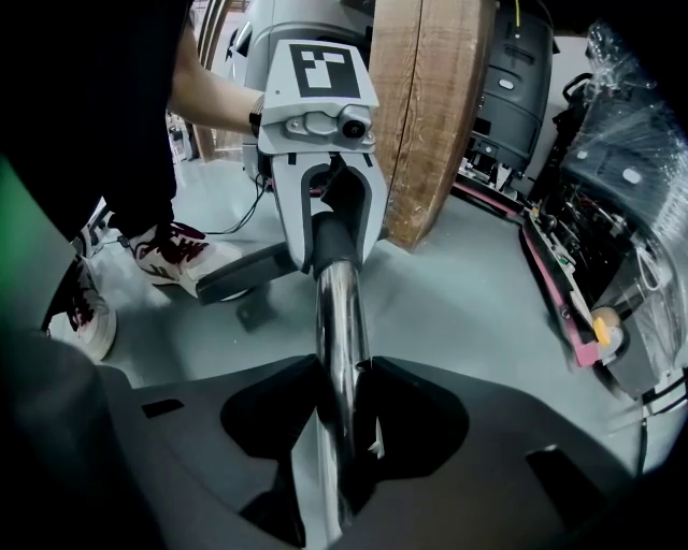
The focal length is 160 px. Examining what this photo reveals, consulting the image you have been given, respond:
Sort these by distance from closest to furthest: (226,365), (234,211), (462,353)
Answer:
1. (226,365)
2. (462,353)
3. (234,211)

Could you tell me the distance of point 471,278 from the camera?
0.283 m

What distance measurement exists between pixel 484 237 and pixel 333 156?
1.654 ft

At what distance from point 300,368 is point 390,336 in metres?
0.158

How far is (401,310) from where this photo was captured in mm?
231

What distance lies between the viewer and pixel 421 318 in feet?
0.734

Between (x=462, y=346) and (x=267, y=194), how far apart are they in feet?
2.031

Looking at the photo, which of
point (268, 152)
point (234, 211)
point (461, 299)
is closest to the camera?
point (268, 152)

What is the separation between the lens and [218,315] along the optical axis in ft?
0.656

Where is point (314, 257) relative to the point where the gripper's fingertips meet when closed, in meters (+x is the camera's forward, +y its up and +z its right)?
(0.020, 0.068, -0.018)

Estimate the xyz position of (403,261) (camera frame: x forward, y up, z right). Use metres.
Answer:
(0.296, 0.029, 0.108)

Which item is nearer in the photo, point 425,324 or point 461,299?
point 425,324

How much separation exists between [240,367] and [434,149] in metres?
0.388

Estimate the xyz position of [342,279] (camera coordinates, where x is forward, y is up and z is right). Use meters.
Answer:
(0.119, -0.002, -0.003)

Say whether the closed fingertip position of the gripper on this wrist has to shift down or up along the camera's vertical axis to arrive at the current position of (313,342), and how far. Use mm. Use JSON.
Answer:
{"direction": "down", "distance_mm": 29}

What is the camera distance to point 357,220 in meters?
0.147

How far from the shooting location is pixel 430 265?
29.5 centimetres

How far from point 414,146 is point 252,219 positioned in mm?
387

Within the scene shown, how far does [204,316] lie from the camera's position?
19.5cm

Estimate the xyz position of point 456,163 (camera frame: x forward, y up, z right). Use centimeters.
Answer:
(22.4, 20.5, 19.9)

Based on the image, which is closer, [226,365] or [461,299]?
[226,365]

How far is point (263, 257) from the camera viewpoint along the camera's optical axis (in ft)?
0.467

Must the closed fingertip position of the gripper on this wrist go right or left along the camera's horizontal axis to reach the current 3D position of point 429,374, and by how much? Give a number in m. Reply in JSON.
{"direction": "right", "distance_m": 0.044}

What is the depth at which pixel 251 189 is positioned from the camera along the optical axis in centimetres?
49.8

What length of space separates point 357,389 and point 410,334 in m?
0.156

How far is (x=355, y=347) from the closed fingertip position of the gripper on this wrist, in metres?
0.020

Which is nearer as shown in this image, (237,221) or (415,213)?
(415,213)
